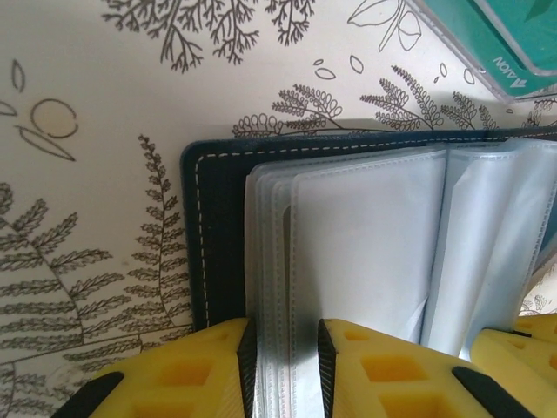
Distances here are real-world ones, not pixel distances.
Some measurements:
the point at (429,239) ↔ the point at (264,142) distance: 7.0 centimeters
depth order the point at (429,239) vs the point at (141,355) - farther: The point at (429,239)
distance the point at (231,176) to the point at (409,107): 6.1 centimeters
camera proximity the point at (168,238) vs the point at (409,107): The point at (168,238)
Euclidean distance the point at (334,98) to the point at (141,355): 7.6 centimeters
viewer distance to the point at (264,142): 8.2 centimeters
distance from camera to the point at (334,98): 9.0 centimeters
